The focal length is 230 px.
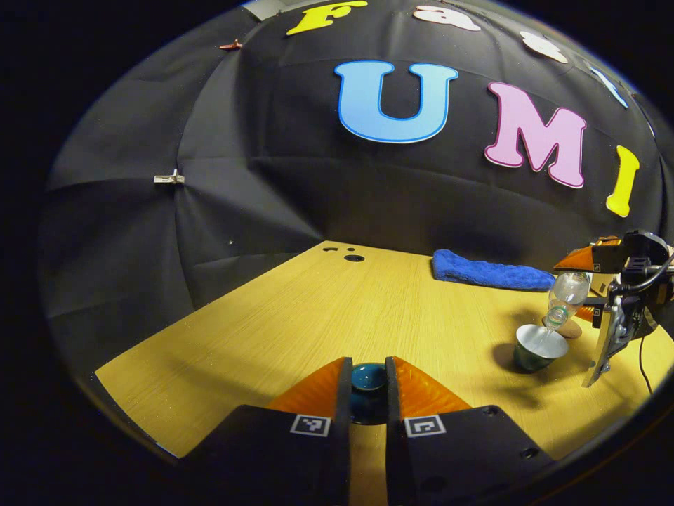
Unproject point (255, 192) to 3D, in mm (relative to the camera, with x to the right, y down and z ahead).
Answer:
(-270, -220, 670)

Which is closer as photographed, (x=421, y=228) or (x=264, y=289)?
(x=264, y=289)

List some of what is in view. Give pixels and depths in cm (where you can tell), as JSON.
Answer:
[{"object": "folded blue towel", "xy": [491, 273], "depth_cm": 48.8}, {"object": "dark teal teacup lid", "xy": [368, 380], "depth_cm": 11.2}, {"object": "wooden table", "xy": [335, 315], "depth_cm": 32.5}, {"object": "clear water bottle", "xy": [563, 299]}]

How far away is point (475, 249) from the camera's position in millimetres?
574

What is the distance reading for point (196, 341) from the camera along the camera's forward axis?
220 millimetres

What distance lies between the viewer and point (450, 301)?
1.242 ft

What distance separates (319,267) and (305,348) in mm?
306

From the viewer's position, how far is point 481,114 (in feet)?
1.282

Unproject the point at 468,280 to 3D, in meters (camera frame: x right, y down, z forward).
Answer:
(0.312, 0.074, 0.461)

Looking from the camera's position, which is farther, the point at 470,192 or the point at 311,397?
the point at 470,192

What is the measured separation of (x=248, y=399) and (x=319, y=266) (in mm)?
411

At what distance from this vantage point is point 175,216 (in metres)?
0.528

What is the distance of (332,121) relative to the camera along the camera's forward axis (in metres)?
0.530

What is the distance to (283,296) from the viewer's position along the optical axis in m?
0.371

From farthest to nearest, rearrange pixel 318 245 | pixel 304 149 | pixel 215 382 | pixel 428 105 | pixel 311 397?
pixel 318 245
pixel 304 149
pixel 428 105
pixel 215 382
pixel 311 397

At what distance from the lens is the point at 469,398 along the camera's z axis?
15.1 cm

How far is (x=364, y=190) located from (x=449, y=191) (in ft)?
0.795

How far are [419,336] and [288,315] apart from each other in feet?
0.632
